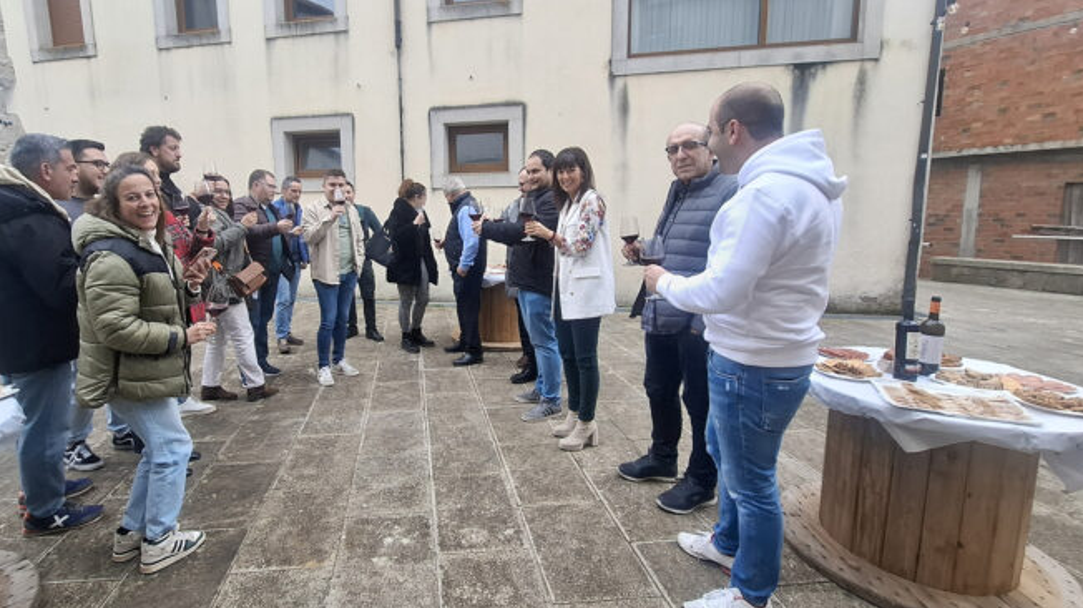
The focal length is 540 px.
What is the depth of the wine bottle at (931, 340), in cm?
238.9
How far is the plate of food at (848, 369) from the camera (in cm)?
236.5
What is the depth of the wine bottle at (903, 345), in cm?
237.3
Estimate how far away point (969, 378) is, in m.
2.338
